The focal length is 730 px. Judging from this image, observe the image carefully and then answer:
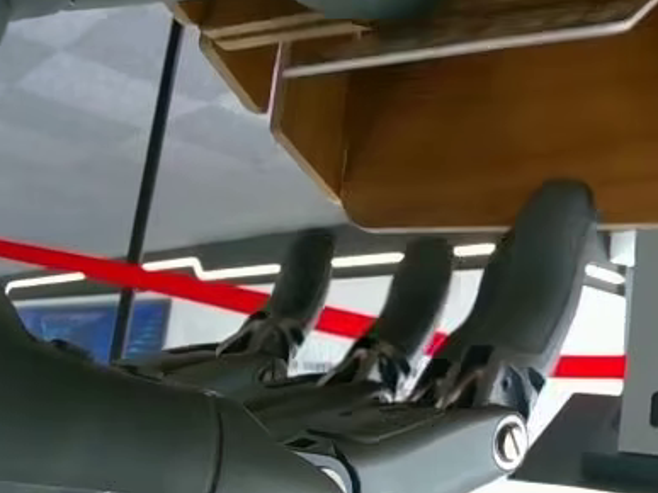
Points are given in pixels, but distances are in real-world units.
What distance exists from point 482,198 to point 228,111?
2556 mm

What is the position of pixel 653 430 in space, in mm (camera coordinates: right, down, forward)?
(430, 246, 917)

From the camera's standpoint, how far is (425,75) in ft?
0.59

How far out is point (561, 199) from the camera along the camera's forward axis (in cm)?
14.3

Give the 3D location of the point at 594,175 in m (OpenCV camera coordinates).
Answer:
(0.057, -0.015, 0.150)

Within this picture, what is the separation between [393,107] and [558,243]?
0.201ft

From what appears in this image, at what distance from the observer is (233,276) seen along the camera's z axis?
4701 millimetres

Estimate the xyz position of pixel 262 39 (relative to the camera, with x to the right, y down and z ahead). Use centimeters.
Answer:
(-1.2, -4.1, 14.8)

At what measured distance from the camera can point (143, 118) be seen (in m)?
2.71

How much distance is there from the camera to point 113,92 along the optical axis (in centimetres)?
250.8

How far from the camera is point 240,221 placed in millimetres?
4266

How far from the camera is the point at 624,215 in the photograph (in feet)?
0.47

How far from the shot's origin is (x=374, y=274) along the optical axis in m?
3.85

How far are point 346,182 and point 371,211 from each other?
0.01 m

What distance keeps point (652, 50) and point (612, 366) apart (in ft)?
3.86

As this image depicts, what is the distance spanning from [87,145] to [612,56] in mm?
3101

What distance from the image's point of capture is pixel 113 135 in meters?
2.92

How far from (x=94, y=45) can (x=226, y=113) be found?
0.58 meters
